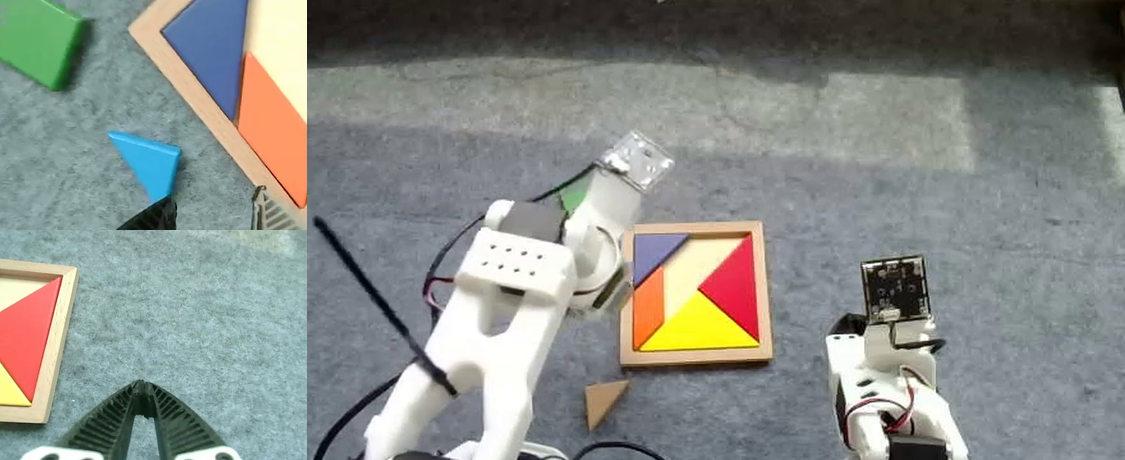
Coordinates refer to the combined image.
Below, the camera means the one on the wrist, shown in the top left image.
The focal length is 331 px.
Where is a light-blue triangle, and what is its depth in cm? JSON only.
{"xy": [149, 164], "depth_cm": 15.8}
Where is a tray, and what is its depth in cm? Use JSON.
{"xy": [176, 68], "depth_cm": 14.4}
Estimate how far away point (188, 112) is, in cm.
15.9
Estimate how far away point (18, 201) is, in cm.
18.2
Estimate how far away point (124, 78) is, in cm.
15.6
